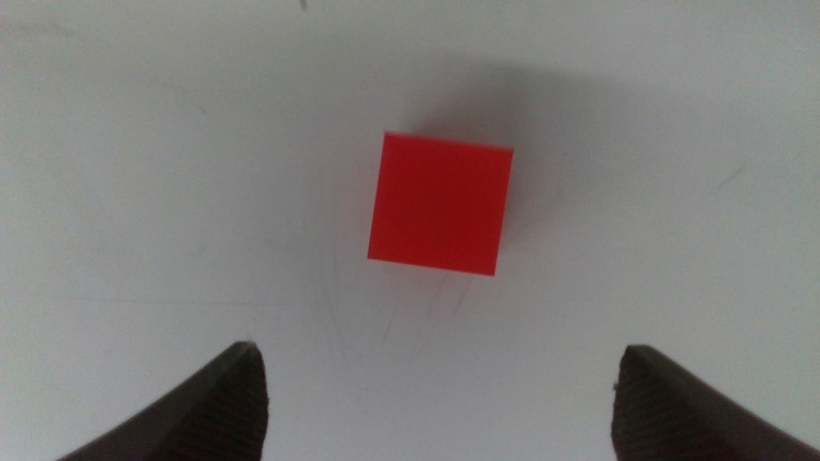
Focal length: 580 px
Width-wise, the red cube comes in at 48 mm.
